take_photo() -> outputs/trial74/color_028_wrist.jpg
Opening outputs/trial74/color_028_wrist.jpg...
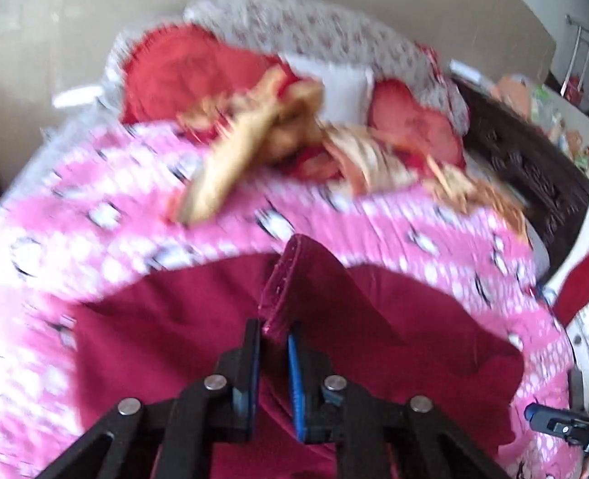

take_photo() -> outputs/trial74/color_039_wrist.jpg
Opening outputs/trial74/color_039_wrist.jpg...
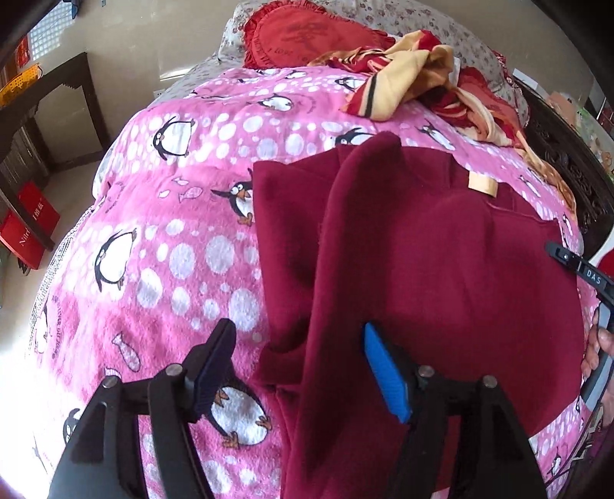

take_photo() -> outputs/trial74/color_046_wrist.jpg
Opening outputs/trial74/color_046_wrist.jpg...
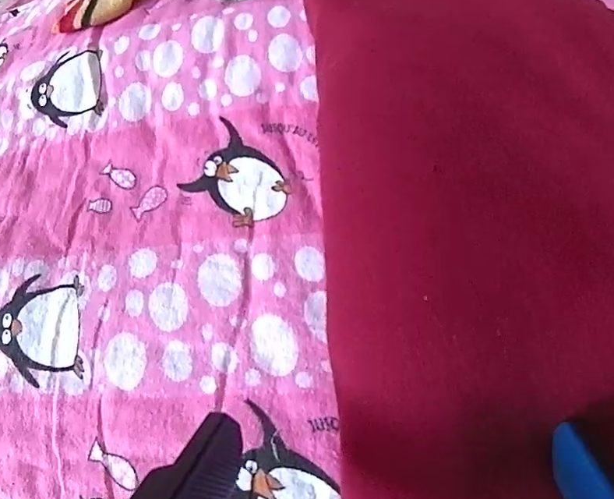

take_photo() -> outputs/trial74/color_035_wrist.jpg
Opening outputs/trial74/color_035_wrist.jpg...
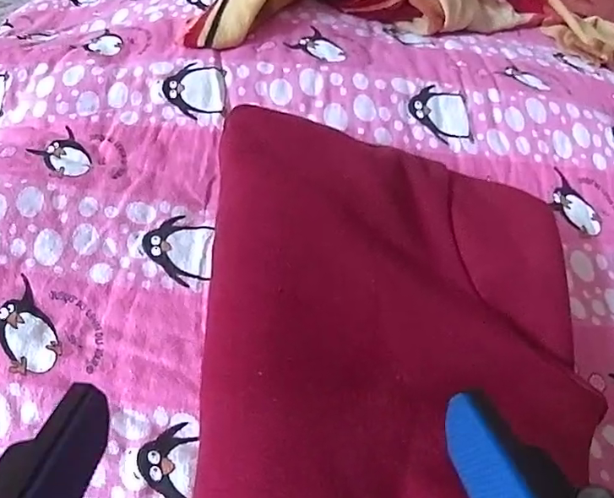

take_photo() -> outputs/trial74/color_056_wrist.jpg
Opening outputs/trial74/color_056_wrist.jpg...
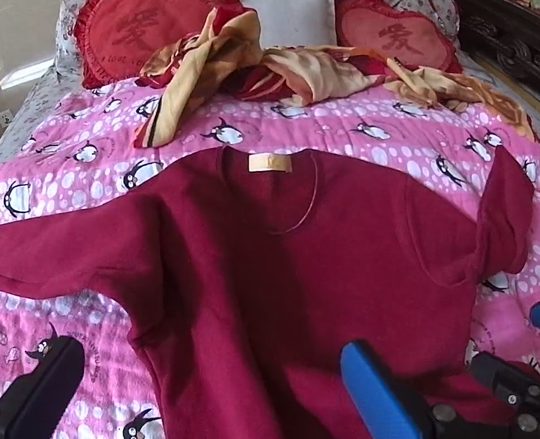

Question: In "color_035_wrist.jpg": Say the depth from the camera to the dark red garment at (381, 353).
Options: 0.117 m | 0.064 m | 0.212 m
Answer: 0.212 m

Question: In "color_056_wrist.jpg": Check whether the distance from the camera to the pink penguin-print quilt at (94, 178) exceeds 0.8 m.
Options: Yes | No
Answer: No

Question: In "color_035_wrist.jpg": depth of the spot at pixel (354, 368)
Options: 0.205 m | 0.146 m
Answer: 0.205 m

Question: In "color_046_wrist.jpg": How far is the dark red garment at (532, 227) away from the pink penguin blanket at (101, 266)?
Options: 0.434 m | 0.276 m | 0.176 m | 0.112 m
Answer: 0.176 m

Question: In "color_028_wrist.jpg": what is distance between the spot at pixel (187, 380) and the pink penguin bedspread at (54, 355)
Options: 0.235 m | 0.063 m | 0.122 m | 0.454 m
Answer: 0.122 m

